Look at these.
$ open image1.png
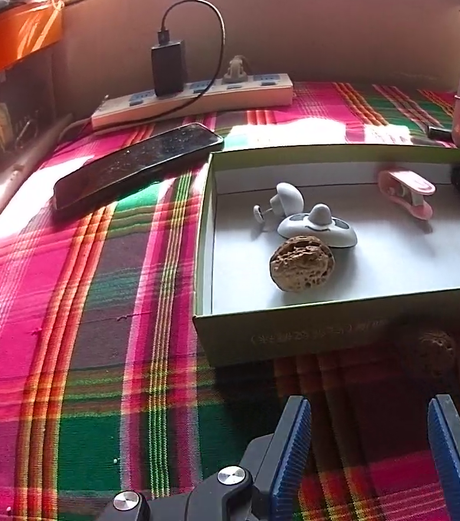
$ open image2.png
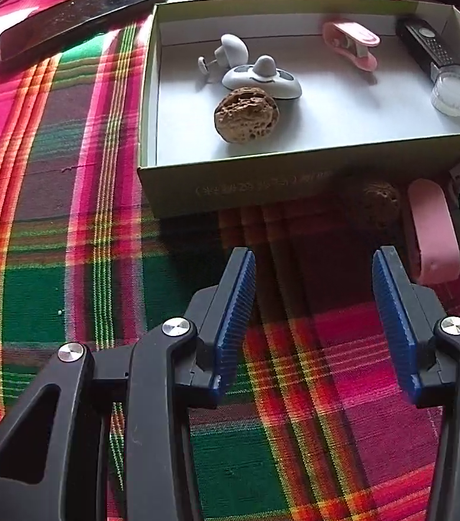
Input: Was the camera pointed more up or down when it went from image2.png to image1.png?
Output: Up
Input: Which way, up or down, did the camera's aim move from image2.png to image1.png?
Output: Up
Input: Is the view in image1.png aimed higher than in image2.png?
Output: Yes
